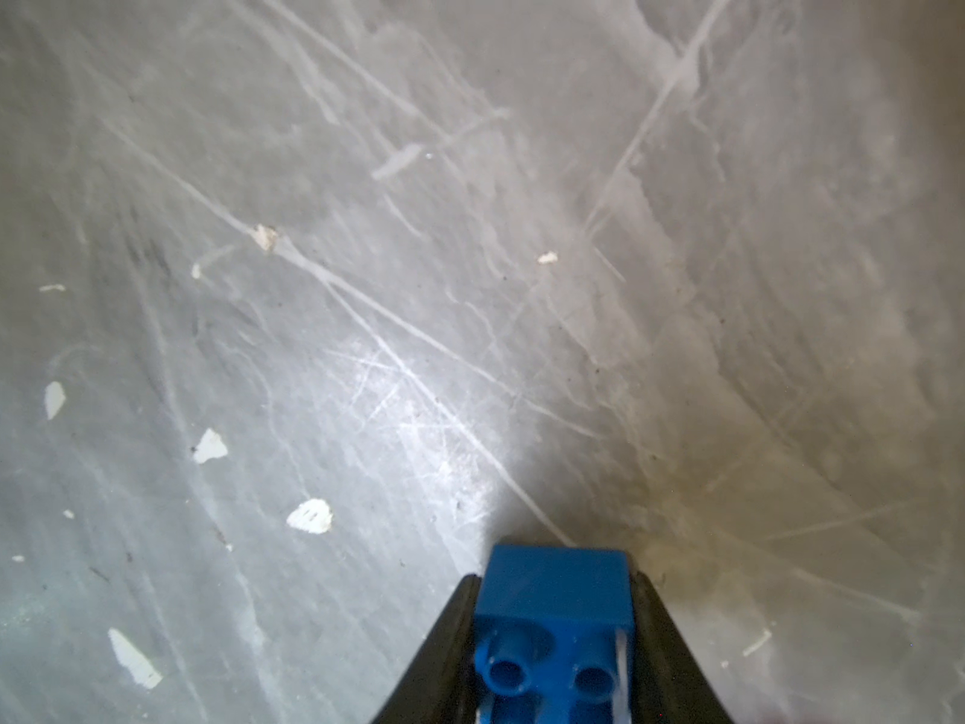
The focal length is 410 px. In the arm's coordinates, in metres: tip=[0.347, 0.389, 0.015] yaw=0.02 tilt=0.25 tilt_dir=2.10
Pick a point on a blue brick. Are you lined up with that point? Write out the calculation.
Blue brick: at (555, 601)
Where the gripper would land: (547, 595)
Gap right in the picture ≈ 0.003 m
Gap up in the picture ≈ 0.010 m
Picture right, in the arm's axes = (cos(yaw), sin(yaw)) = (cos(0.02), sin(0.02)) = (1.000, 0.020)
Picture up, in the arm's axes = (-sin(yaw), cos(yaw)) = (-0.020, 1.000)
Move = gap right · picture right + gap up · picture up = 0.003 · (1.000, 0.020) + 0.010 · (-0.020, 1.000) = (0.003, 0.010) m
Goal = tip + move = (0.347, 0.389) + (0.003, 0.010) = (0.350, 0.399) m
Length of the move = √(0.003² + 0.010²) = 0.010 m
Lined up (within 0.02 m)? 0.010 < 0.02, so yes
